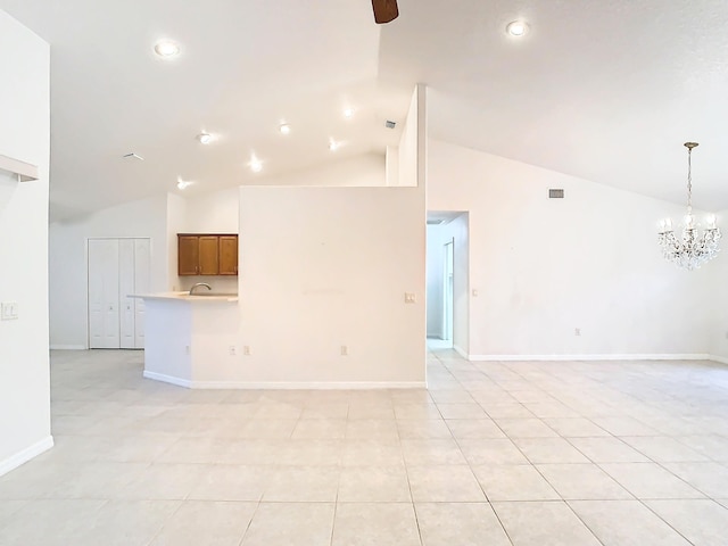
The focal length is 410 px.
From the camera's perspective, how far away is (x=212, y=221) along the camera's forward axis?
8078mm

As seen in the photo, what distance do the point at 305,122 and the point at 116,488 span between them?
15.4ft

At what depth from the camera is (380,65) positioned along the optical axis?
439 centimetres

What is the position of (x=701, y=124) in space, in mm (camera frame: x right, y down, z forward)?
(3394, -1494, 4168)

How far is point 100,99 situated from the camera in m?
3.96

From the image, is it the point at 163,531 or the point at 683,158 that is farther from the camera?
the point at 683,158

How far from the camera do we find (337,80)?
4.58m

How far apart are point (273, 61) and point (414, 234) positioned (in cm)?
232

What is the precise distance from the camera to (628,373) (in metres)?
5.58

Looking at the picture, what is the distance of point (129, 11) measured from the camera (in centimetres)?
287

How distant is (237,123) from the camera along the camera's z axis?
5242 millimetres

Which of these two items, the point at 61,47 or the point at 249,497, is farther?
the point at 61,47

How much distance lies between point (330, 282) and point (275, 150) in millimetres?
2957

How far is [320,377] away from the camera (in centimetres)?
488

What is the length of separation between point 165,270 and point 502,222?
582 cm

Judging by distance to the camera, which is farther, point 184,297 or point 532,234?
point 532,234

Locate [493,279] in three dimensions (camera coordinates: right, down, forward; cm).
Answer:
(203, 10, 652)

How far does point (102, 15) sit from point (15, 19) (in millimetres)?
532

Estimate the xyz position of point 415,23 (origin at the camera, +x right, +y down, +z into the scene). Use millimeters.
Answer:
(438, -2112, 3504)

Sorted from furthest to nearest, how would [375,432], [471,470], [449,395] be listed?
[449,395] → [375,432] → [471,470]

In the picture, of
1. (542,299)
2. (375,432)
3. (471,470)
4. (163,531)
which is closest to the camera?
(163,531)

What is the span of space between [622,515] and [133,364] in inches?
245

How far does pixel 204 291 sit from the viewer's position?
25.0 ft
